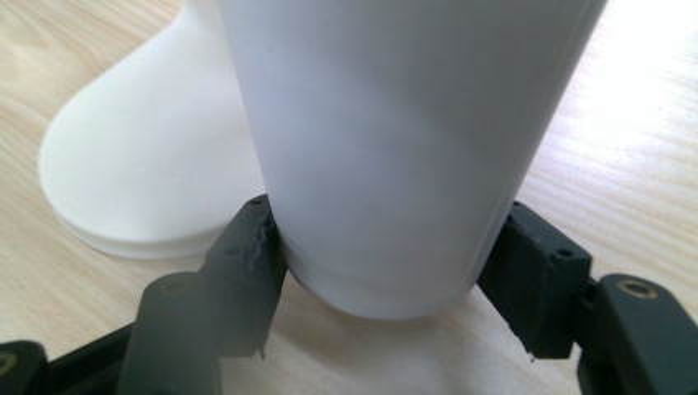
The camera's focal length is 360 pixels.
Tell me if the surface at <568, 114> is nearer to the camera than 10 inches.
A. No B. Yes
B.
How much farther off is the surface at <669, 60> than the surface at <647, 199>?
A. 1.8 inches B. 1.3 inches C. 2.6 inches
A.
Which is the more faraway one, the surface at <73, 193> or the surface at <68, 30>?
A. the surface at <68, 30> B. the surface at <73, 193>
A.
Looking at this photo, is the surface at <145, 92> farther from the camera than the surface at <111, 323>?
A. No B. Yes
B.
